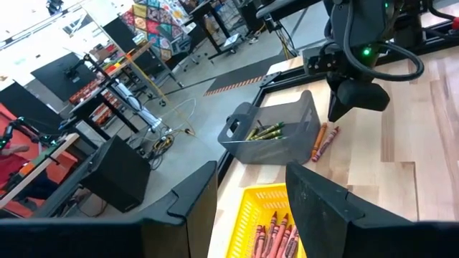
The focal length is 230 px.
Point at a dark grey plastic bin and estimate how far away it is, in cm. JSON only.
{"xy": [265, 151], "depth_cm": 45.8}
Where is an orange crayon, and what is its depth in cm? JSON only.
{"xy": [277, 239], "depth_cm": 35.0}
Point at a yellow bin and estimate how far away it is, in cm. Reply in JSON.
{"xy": [265, 199], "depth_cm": 39.5}
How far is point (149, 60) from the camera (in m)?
4.57
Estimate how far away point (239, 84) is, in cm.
309.4
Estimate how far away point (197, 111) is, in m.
3.28
